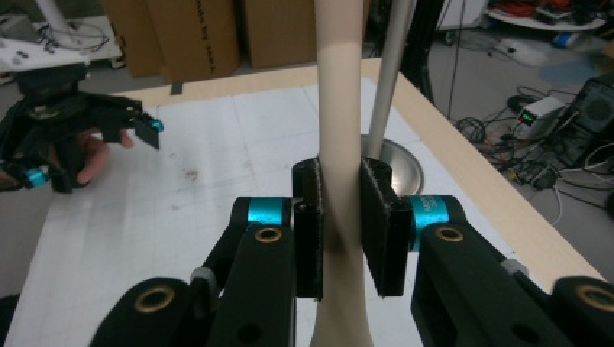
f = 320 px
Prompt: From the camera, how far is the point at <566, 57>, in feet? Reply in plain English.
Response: Measured from the camera, the point at <566, 57> is 7.1 ft away.

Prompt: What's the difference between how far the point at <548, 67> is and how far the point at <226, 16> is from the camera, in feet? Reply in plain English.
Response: Seen from the camera, the point at <548, 67> lies further off than the point at <226, 16> by about 1.4 ft.

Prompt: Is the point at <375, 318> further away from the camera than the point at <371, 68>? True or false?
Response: False.

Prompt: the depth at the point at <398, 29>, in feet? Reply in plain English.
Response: The camera is separated from the point at <398, 29> by 0.9 ft.

